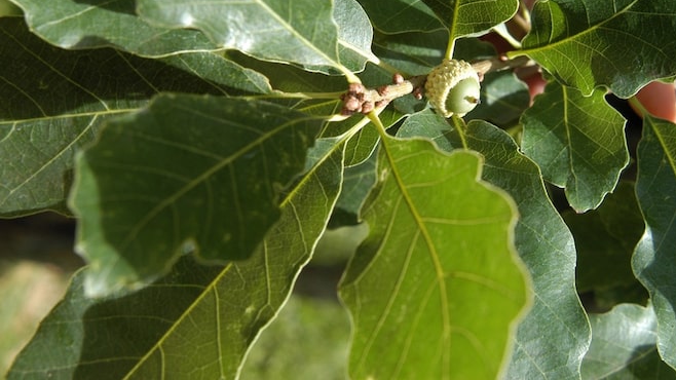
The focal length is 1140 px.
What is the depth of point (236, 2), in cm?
24.6
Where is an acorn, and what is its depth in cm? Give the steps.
Position in the image: (453, 87)
Edges: (452, 115), (453, 60)
Size in the image = √((453 − 452)² + (115 − 60)²) = 55 px
True size ≈ 1.4 cm
Distance from the camera = focal length × true size / size in the image = 1140 × 1.4 / 55 = 29.0 cm
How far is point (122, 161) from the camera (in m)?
0.222
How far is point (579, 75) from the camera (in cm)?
28.3
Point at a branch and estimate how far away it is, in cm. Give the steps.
Position in the image: (412, 86)
Edges: (342, 107), (527, 58)
Size in the image = √((527 − 342)² + (107 − 58)²) = 191 px
True size ≈ 4.6 cm
Distance from the camera = focal length × true size / size in the image = 1140 × 4.6 / 191 = 27.5 cm
